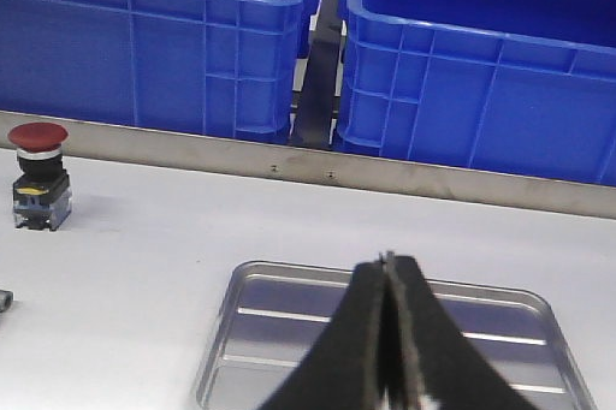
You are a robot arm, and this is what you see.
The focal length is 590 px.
**Question:** Estimate the gripper-frame move that brings the fingertips to the bare grey metal tray at <278, 307>.
A) left 7.2 cm / up 18.1 cm / forward 24.8 cm
B) left 7.2 cm / down 18.1 cm / forward 24.8 cm
C) right 7.2 cm / down 18.1 cm / forward 24.8 cm
D) right 7.2 cm / up 18.1 cm / forward 24.8 cm
**Answer:** B

